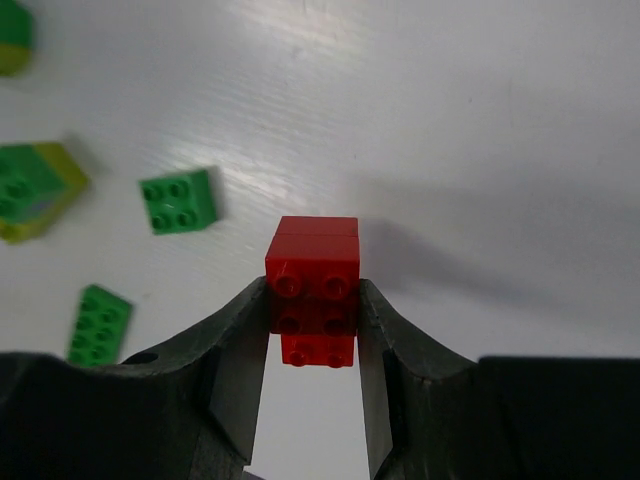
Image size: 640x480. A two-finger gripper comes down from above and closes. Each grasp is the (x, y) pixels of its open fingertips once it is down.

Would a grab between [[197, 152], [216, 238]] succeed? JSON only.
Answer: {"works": true}

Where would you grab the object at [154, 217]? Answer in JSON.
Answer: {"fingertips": [[123, 185], [247, 213]]}

